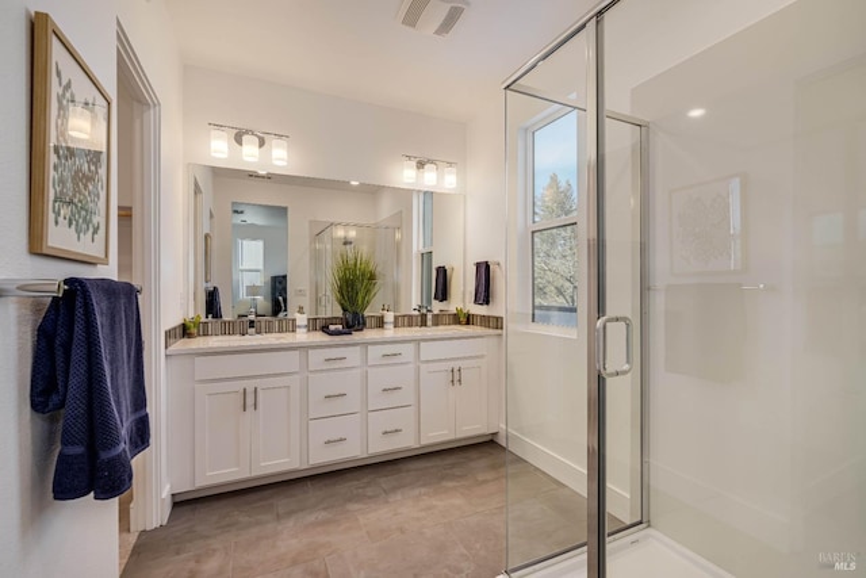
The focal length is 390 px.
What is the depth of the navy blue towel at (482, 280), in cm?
314.6
